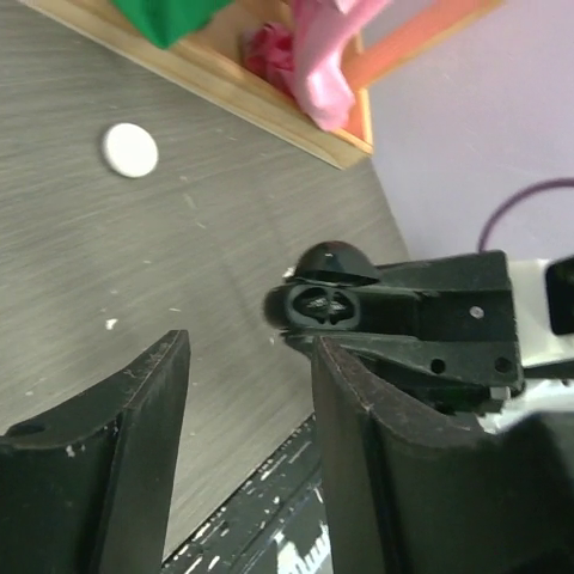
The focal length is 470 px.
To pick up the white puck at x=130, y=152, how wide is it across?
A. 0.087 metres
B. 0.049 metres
B
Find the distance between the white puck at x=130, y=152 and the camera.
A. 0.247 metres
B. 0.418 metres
B
